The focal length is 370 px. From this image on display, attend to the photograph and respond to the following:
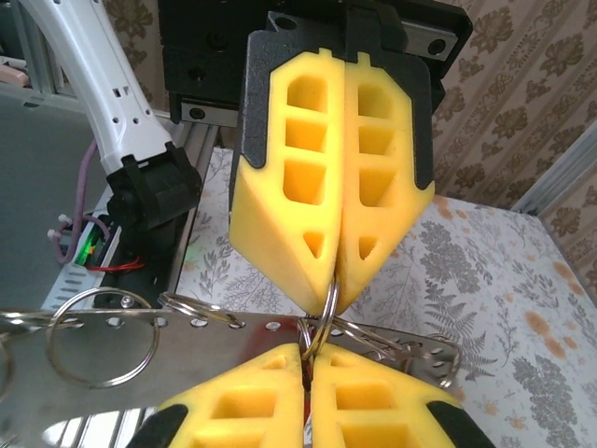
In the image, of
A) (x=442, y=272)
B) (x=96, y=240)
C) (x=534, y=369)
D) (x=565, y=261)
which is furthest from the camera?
(x=565, y=261)

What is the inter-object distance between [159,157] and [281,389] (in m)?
0.351

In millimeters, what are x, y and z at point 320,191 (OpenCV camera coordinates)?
(5, -8, 90)

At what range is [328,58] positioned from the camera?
9.5 cm

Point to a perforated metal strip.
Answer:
(196, 350)

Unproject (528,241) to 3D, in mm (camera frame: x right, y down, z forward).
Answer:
(454, 35, 720)

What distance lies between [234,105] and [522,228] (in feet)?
2.546

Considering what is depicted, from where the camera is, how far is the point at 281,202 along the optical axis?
0.083 m

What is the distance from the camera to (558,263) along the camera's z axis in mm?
697

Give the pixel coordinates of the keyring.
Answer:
(329, 310)

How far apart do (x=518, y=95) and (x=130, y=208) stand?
27.00 inches

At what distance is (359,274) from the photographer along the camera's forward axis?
85 millimetres

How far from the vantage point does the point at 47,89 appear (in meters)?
0.616

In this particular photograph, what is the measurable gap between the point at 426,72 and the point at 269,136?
0.169 feet

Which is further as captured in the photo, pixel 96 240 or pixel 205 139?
pixel 205 139

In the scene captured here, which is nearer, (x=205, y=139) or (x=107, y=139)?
(x=107, y=139)

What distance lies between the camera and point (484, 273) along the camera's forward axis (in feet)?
2.027

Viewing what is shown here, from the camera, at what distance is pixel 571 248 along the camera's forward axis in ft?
2.466

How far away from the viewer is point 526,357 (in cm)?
51.9
